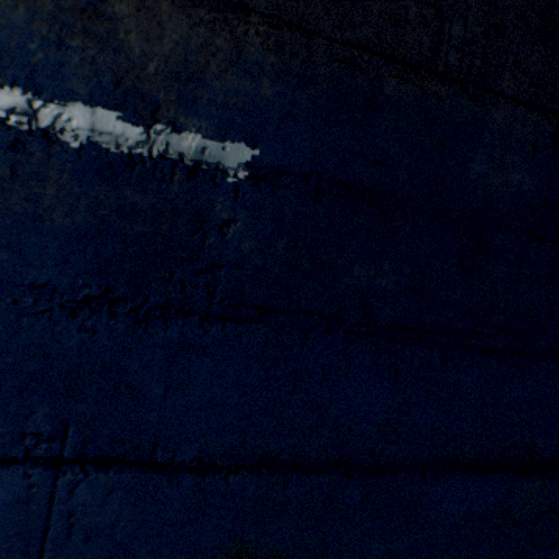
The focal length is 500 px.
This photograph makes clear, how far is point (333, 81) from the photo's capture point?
3.61ft

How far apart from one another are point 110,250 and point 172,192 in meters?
0.17

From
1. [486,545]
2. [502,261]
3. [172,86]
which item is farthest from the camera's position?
[486,545]

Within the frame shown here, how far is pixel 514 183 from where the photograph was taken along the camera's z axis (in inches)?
50.6

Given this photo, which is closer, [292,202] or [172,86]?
[172,86]

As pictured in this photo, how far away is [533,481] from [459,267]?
655mm

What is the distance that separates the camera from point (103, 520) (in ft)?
3.63

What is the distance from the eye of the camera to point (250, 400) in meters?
1.16

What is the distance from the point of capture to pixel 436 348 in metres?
1.29

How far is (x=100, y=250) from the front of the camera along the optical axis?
3.33ft

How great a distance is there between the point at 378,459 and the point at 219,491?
393 millimetres

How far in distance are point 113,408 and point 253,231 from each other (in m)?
0.47

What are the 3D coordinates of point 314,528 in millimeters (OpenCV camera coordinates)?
(84, 578, 1256)

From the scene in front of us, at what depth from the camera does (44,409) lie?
1034mm

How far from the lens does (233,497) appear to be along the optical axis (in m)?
1.18

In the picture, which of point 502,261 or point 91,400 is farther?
point 502,261

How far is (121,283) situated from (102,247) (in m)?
0.08

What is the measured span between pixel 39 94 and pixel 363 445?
41.6 inches

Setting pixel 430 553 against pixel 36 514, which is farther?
pixel 430 553

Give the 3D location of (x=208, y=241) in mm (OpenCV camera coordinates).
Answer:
(-152, -87, 1075)

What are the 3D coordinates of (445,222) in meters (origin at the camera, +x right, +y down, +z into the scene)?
(0.42, -0.15, 1.24)

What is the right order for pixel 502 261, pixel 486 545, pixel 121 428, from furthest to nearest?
1. pixel 486 545
2. pixel 502 261
3. pixel 121 428

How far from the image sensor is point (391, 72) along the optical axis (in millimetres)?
1137
